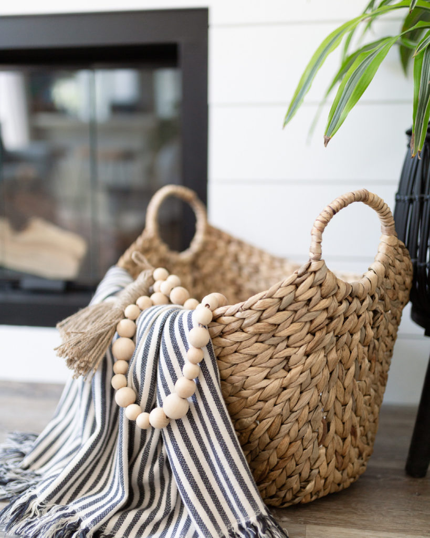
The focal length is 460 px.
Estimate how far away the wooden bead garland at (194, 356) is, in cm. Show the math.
Endpoints: (178, 277), (128, 419)
True size: about 19.9 cm
Size in the image = sqrt((178 - 128)^2 + (419 - 277)^2) = 151 px
Distance = focal length * true size / size in the image = 460 * 19.9 / 151 = 60.6 cm
